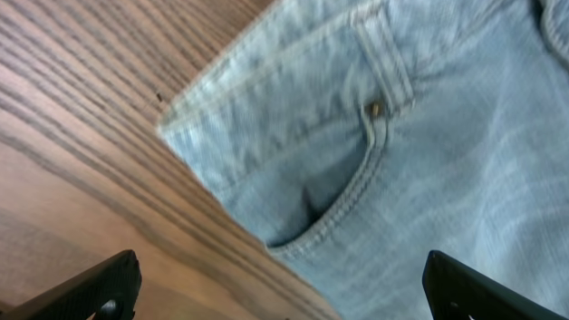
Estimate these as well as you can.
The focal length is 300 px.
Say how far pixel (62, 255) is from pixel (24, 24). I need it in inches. That's roughly 5.3 inches.
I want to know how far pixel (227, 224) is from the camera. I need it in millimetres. It's about 184 millimetres away.
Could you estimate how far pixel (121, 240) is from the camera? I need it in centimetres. Roughly 18.2 centimetres from the viewpoint.
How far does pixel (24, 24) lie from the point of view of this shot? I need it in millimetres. Roughly 127 millimetres.
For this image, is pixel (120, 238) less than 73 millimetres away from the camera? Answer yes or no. no
